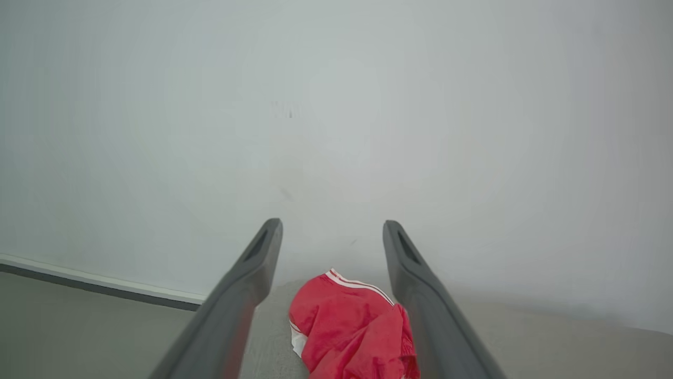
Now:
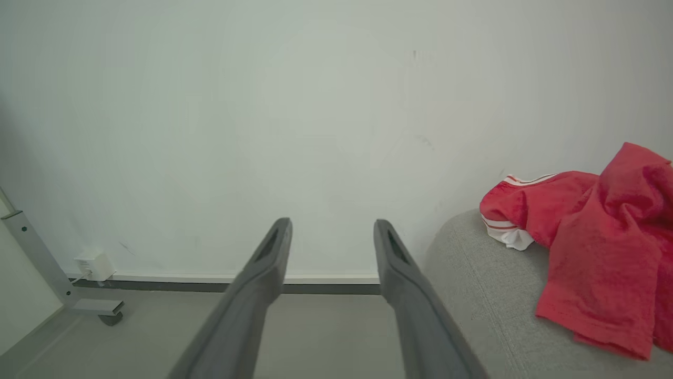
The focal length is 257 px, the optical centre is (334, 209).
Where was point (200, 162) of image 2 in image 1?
[79, 161]
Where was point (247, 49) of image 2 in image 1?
[151, 67]
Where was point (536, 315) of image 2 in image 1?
out of view
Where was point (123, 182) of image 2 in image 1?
out of view
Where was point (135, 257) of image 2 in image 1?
out of view
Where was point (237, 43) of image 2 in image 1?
[140, 56]
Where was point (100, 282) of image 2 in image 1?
out of view
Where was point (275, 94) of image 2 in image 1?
[175, 124]
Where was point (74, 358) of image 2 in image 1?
out of view
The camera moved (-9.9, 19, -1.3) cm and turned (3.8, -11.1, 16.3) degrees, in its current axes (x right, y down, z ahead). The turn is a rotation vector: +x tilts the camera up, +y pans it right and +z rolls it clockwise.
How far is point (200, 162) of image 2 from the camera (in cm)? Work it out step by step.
In image 1: (79, 161)
Lens distortion: too large to triangulate
Depth ≈ 62.9 cm
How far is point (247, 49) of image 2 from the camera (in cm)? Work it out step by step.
In image 1: (151, 67)
Lens distortion: small
Without the rotation = (151, 67) rotated by (-3.8, 11.1, -16.3) degrees = (196, 145)
Shift in y = 145 - 49 = 96 px
Pixels from centre = 145 - 209 = -64 px
Depth = (focal length · move down - pixels from centre · move ahead) / shift = (257 · 19 - (-64) · (-1.3)) / 96 = (4883 - 83.2) / 96 = 4799.8 / 96 = 50.0 cm
